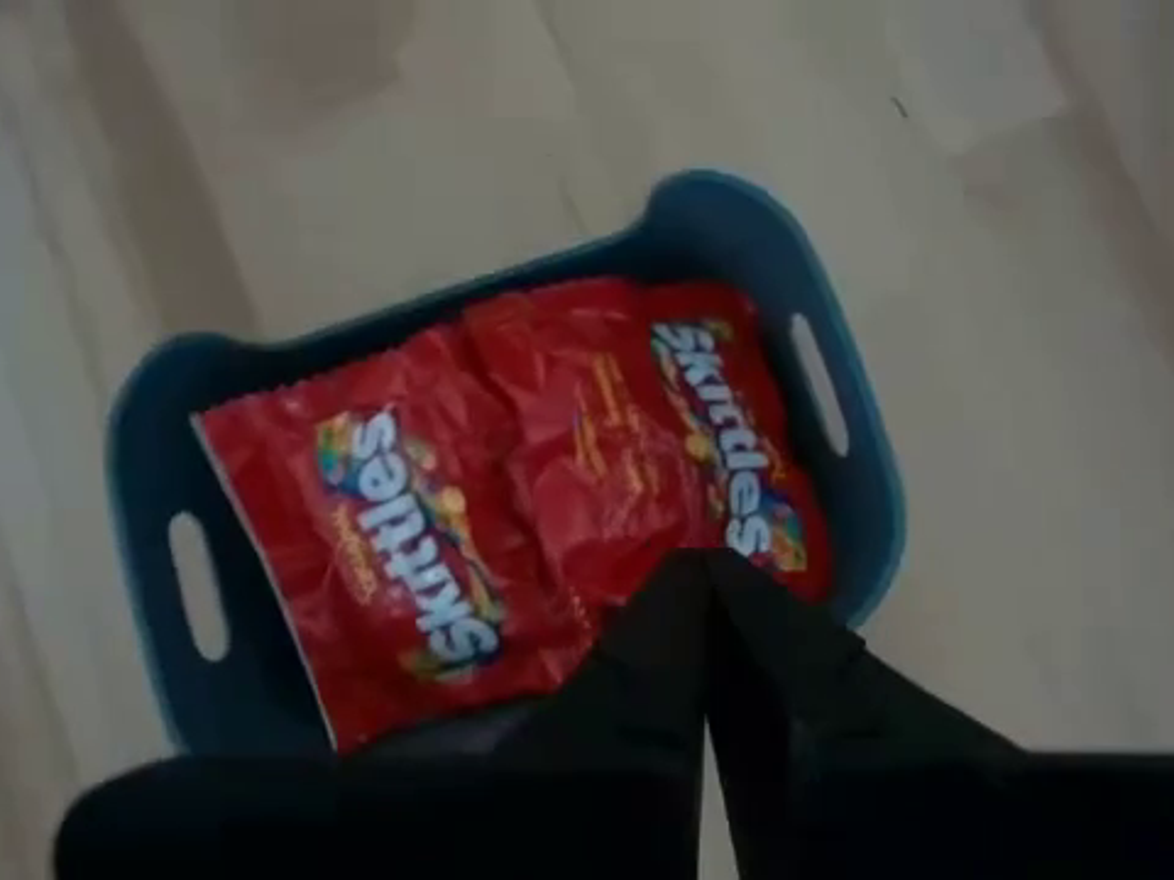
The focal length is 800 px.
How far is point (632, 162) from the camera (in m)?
0.230
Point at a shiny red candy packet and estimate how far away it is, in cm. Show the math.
Location: (358, 453)
Endpoints: (336, 369), (459, 709)
Apparent size = sqrt((459 - 336)^2 + (709 - 369)^2) = 362 px
True size ≈ 7.9 cm
Depth = focal length * true size / apparent size = 800 * 7.9 / 362 = 17.5 cm
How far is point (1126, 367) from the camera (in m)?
0.217
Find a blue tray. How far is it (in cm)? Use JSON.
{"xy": [717, 231], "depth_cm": 17.5}
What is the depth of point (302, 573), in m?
0.171
